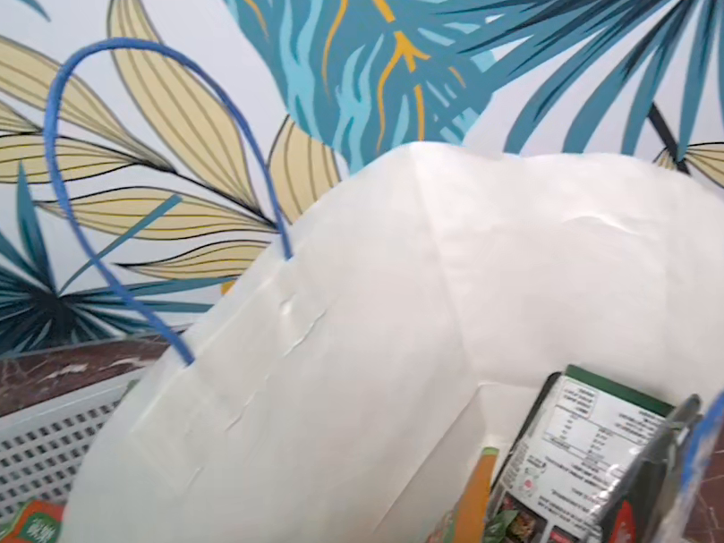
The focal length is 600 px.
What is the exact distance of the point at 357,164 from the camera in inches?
27.05

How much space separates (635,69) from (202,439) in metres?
0.524

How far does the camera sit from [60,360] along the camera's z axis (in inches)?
32.51

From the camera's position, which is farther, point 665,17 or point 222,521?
point 665,17

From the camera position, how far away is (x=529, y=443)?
0.375m

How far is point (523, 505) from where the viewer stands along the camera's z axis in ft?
1.166

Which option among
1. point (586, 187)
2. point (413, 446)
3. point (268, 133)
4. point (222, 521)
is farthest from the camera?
point (268, 133)

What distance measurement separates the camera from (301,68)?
25.26 inches

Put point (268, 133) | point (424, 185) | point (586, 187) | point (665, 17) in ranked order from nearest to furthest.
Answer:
point (586, 187)
point (424, 185)
point (665, 17)
point (268, 133)

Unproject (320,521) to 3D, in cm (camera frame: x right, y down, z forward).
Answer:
(-2.4, 14.0, 36.0)

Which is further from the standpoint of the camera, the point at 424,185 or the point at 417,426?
the point at 417,426

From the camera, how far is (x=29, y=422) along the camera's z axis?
573 mm

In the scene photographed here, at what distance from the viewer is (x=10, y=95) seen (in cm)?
69.9

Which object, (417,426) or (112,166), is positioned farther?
(112,166)

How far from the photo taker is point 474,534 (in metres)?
0.321

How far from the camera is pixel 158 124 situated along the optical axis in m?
0.695

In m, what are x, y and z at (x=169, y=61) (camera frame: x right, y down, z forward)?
(-0.173, -0.180, 0.658)

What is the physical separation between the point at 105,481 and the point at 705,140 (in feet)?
2.055

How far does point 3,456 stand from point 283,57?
0.418m

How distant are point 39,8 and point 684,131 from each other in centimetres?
62.4

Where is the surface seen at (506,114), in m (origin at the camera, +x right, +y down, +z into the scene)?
(0.154, -0.149, 0.634)

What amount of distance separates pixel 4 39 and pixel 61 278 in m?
0.255

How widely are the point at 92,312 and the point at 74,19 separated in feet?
1.095
